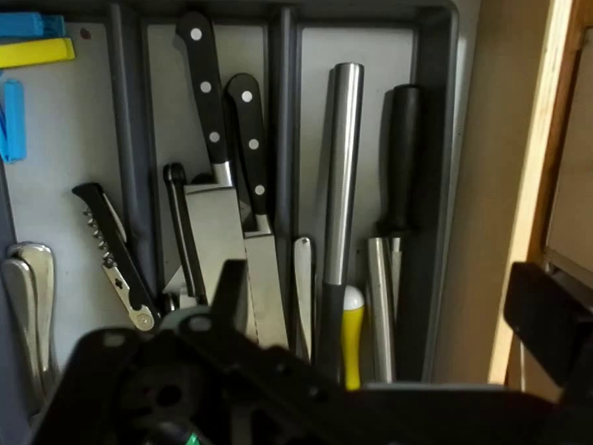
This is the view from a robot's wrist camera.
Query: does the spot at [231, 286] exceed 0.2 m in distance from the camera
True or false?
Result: False
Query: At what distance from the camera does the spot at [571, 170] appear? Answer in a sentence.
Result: The spot at [571, 170] sits about 1.068 m away.
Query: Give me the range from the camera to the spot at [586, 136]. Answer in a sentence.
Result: It's roughly 1.023 m from the lens.
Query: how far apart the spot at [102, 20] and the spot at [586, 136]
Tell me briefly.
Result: Somewhere around 1.014 m.
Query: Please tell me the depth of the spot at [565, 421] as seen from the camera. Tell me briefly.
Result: Estimated at 0.077 m.
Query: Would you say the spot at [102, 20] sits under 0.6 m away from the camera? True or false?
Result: True
